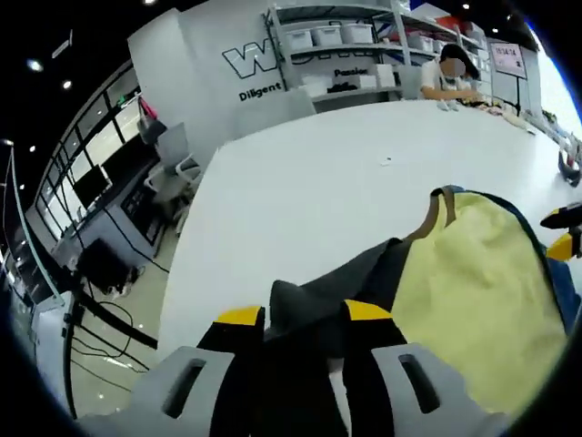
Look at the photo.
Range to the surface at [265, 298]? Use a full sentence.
The surface at [265, 298] has a depth from the camera of 8.6 inches.

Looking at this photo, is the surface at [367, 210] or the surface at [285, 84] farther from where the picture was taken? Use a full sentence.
Between the surface at [367, 210] and the surface at [285, 84], the greater distance from the camera belongs to the surface at [285, 84].

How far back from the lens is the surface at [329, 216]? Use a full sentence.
The surface at [329, 216] lies at roughly 11.7 inches from the camera.

